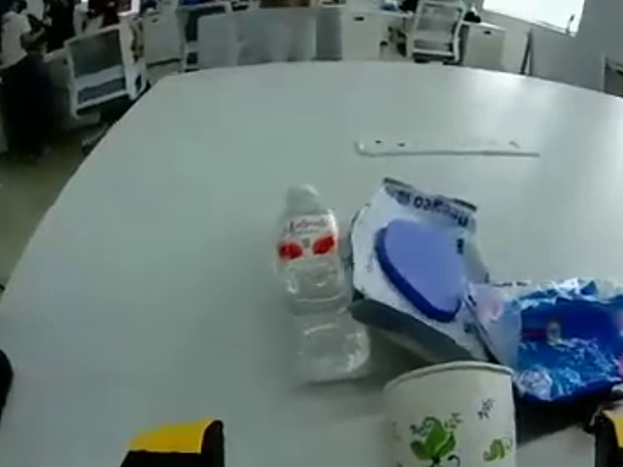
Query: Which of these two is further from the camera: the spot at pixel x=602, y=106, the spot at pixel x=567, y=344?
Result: The spot at pixel x=602, y=106.
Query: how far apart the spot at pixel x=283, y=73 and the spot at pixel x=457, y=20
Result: 279.6 centimetres.
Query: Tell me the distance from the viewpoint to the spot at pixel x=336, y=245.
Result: 25.6 centimetres.
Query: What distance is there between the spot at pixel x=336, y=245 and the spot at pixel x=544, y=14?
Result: 385.0 centimetres.
